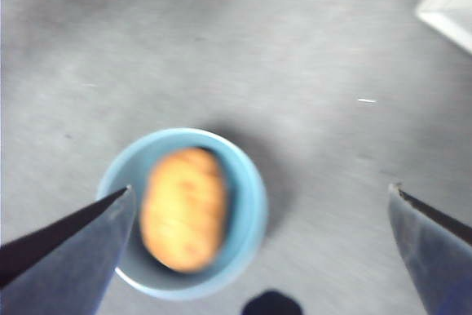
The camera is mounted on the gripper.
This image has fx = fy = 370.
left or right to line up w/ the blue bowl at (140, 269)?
The blue bowl at (140, 269)? left.
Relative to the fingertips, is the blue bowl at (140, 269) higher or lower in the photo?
The blue bowl at (140, 269) is lower in the photo.
